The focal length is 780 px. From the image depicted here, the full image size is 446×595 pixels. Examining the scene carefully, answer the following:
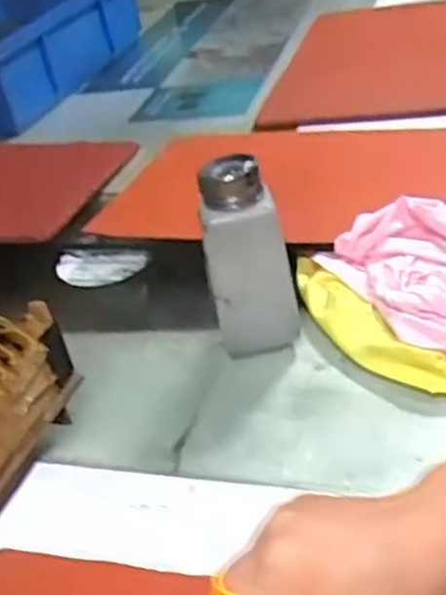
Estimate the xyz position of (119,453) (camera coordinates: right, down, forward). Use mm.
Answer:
(-63, 97, 479)

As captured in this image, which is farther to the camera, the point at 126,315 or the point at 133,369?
the point at 126,315

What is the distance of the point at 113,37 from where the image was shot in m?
1.151

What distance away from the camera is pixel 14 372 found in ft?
1.531

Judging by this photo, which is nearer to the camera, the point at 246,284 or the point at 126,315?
the point at 246,284

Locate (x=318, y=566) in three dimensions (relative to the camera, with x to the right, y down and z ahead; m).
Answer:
(0.036, 0.102, 0.287)

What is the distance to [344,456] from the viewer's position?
0.443 metres

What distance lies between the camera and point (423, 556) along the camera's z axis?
0.951ft

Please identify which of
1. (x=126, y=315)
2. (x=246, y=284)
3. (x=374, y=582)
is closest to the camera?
(x=374, y=582)

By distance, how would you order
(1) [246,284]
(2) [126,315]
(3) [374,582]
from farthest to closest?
1. (2) [126,315]
2. (1) [246,284]
3. (3) [374,582]

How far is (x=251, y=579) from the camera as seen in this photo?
0.293 meters

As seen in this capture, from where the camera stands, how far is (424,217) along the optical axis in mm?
566

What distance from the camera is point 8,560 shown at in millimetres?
412

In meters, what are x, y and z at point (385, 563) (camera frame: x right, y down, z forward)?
(0.062, 0.102, 0.288)

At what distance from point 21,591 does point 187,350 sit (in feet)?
0.740

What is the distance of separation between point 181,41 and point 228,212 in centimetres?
84.4

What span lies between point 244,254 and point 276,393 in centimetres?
9.3

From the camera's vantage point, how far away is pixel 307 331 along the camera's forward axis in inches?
22.01

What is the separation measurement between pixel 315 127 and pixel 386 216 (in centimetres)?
24.2

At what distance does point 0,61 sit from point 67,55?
13.5cm

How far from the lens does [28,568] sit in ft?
1.331

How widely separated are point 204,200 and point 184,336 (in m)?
0.131
